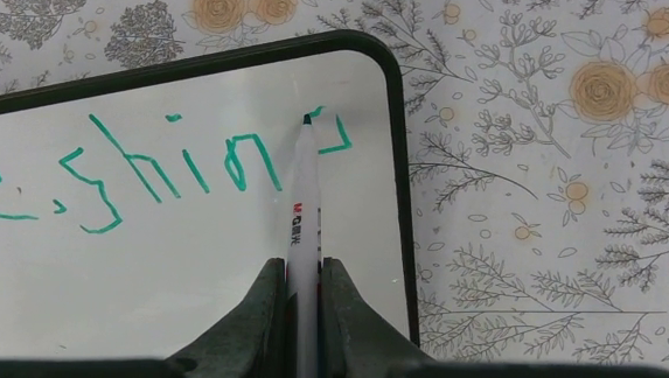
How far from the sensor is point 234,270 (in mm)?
237

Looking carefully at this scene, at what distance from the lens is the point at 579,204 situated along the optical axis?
1.056 ft

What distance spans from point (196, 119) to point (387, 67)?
0.070 meters

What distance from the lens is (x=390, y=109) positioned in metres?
0.185

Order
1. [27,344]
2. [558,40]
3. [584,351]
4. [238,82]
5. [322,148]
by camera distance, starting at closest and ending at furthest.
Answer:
1. [238,82]
2. [322,148]
3. [27,344]
4. [584,351]
5. [558,40]

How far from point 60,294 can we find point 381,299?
16.1 cm

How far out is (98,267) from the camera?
0.759 feet

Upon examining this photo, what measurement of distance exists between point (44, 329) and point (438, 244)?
23.6 cm

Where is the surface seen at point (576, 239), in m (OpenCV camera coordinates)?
(0.150, 0.032, 0.320)

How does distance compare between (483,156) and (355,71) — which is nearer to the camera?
(355,71)

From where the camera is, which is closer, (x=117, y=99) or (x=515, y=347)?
(x=117, y=99)

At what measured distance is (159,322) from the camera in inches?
10.25

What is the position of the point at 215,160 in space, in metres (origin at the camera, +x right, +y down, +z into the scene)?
(-0.047, -0.011, 0.195)

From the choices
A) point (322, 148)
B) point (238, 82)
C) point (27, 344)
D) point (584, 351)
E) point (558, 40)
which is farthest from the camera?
point (558, 40)

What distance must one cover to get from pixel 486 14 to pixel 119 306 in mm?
287

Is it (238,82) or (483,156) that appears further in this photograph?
(483,156)

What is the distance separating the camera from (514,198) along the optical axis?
0.326 metres

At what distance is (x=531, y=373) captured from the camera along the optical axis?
0.139ft

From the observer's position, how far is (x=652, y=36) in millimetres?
330

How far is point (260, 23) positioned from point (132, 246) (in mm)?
196

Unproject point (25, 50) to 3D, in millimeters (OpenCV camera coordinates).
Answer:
(-233, -104, 368)

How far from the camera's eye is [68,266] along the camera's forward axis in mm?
229

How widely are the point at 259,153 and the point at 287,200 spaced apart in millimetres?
26
